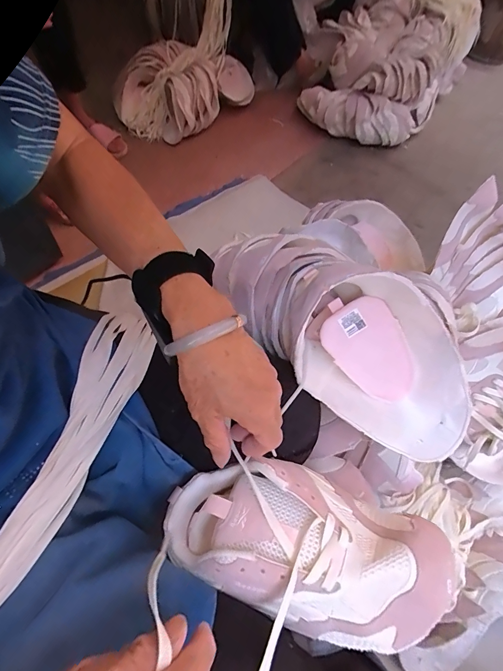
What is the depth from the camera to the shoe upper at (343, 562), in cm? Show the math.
Opposite edges: (172, 493), (448, 612)
Actual size across the line of sight ≈ 26.1 cm
Size in the image = √((448 − 172)² + (612 − 493)²) = 301 px
Focal length ≈ 360 px
Distance from the camera = focal length × actual size / size in the image = 360 × 26.1 / 301 = 31.2 cm
